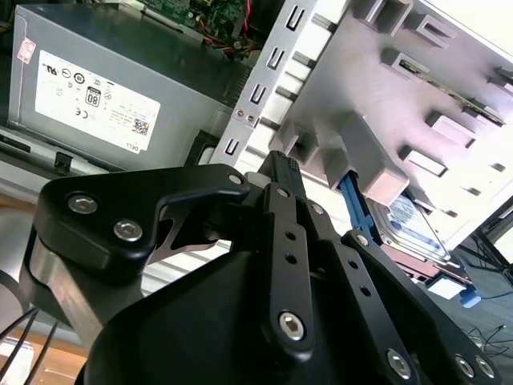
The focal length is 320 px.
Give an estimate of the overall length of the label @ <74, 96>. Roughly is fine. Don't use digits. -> eight centimetres
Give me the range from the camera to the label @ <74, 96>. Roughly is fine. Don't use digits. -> twenty-one centimetres
